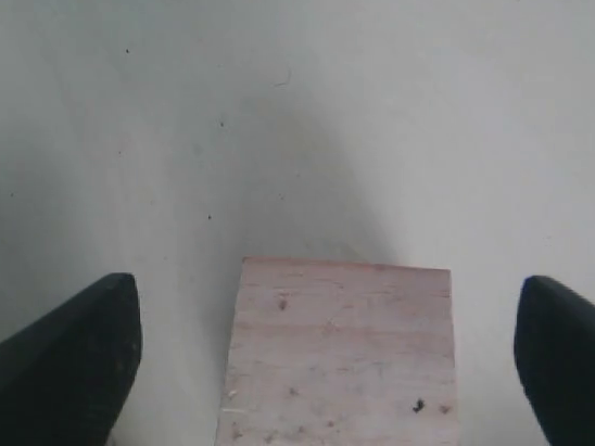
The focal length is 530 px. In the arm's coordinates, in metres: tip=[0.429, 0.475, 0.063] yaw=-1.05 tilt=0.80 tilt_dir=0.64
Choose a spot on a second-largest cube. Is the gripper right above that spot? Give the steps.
Second-largest cube: pixel (340, 349)
Going straight down, the gripper lands at: (333, 324)
Offset right in the picture ~ 0.002 m
Offset up in the picture ~ -0.007 m
Picture right, in the arm's axes = (cos(yaw), sin(yaw)) = (cos(-1.05), sin(-1.05)) = (0.498, -0.867)
Picture up, in the arm's axes = (-sin(yaw), cos(yaw)) = (0.867, 0.498)
Move = offset right * picture right + offset up * picture up = 0.002 * (0.498, -0.867) + (-0.007) * (0.867, 0.498) = (-0.005, -0.005) m
Target = tip + move = (0.429, 0.475) + (-0.005, -0.005) = (0.424, 0.470) m
Distance to move = sqrt((-0.005)**2 + (-0.005)**2) = 0.007 m
Lined up (within 0.02 m)? 0.007 < 0.02, so yes
